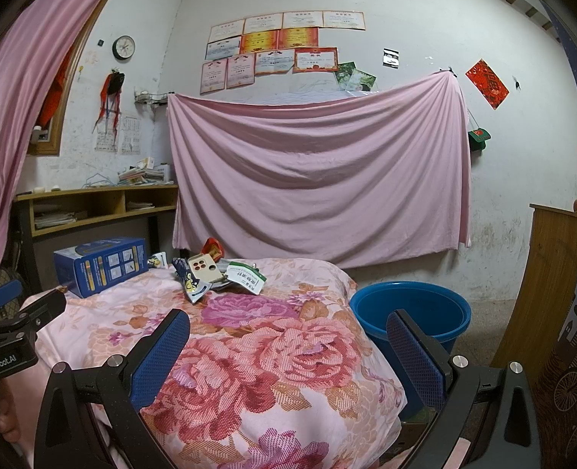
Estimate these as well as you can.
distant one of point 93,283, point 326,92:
point 326,92
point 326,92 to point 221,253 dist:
121 cm
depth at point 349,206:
123 cm
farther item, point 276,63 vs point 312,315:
point 276,63
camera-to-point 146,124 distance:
134 cm
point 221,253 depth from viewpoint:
44 cm
